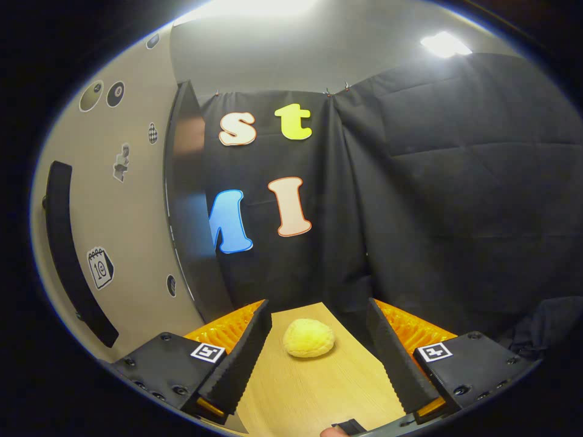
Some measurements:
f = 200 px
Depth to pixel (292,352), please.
42.6 centimetres.
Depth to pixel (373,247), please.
75.2 centimetres.
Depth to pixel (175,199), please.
34.2 centimetres.
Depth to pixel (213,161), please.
77.3 centimetres.
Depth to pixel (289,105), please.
87.2 centimetres.
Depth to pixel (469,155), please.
41.6 centimetres.
